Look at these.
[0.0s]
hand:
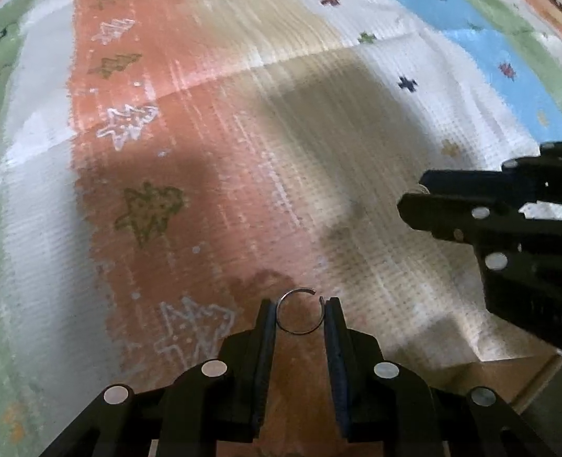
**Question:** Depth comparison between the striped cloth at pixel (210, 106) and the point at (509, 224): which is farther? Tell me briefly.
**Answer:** The striped cloth at pixel (210, 106) is the farther one.

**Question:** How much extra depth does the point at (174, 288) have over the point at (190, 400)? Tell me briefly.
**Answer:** The point at (174, 288) is 3.4 inches farther back.

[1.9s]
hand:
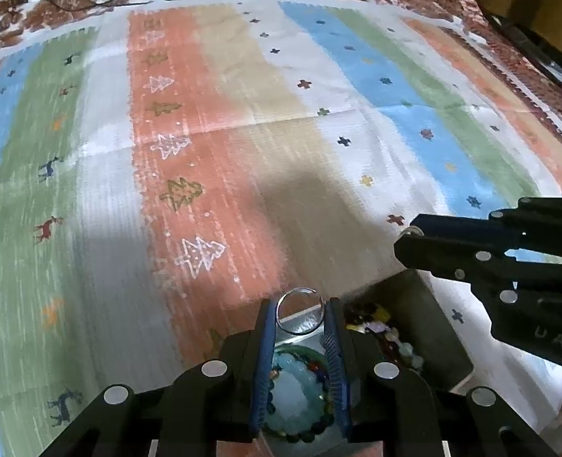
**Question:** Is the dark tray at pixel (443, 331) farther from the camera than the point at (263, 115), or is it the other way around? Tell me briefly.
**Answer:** The point at (263, 115), it's more distant.

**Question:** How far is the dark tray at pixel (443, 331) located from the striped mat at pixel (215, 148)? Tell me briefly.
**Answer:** roughly 10.8 inches

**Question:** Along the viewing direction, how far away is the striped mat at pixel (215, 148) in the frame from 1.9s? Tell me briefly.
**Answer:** Close to 12.9 inches.

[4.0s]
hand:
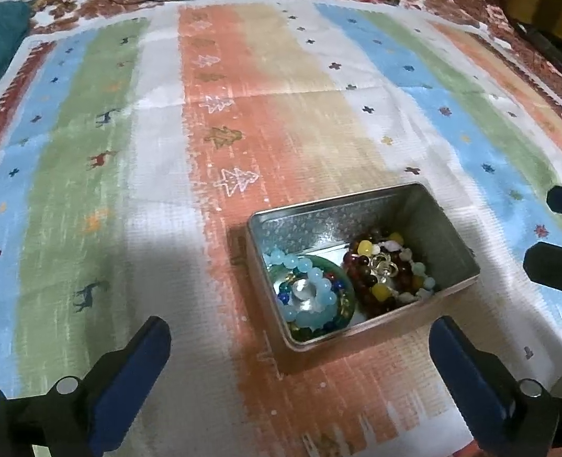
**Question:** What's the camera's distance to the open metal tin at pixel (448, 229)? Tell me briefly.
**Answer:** 8.4 inches from the camera.

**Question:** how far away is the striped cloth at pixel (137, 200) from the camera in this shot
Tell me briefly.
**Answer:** Looks like 11.0 inches.

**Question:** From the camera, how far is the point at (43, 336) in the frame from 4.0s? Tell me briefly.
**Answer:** Around 7.6 inches.

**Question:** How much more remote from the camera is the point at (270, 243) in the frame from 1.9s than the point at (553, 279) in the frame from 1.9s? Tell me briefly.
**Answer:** 7.5 inches, approximately.

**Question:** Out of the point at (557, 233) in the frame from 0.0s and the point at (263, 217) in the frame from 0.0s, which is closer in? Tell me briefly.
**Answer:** The nearer one is the point at (557, 233) in the frame from 0.0s.

